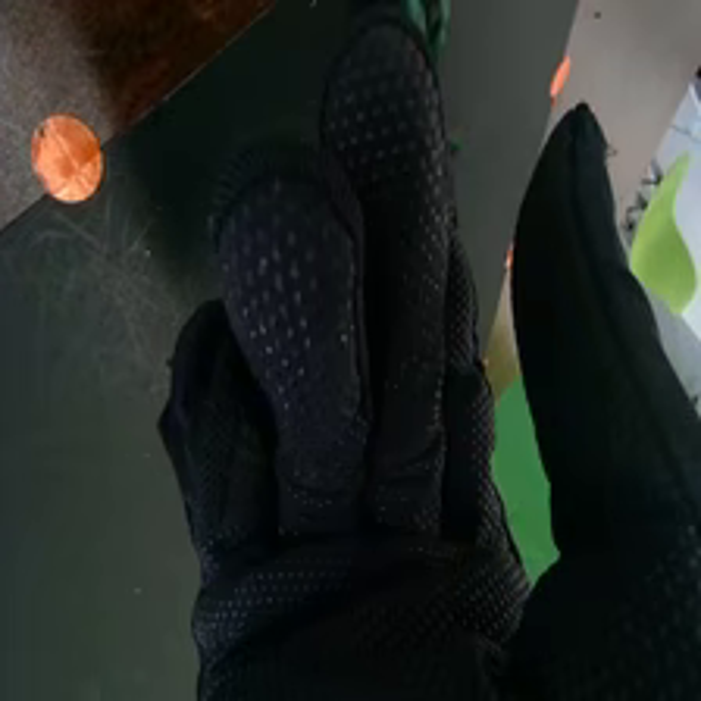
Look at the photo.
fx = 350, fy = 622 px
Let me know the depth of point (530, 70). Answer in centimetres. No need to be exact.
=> The camera is separated from point (530, 70) by 18 centimetres.
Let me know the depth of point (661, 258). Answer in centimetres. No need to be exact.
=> The camera is separated from point (661, 258) by 232 centimetres.
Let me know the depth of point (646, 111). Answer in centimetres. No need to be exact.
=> The camera is separated from point (646, 111) by 29 centimetres.
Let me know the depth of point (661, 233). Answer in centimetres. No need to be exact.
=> The camera is separated from point (661, 233) by 231 centimetres.
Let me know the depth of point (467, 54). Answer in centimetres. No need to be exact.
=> The camera is separated from point (467, 54) by 16 centimetres.
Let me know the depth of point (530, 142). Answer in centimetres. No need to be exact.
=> The camera is separated from point (530, 142) by 22 centimetres.
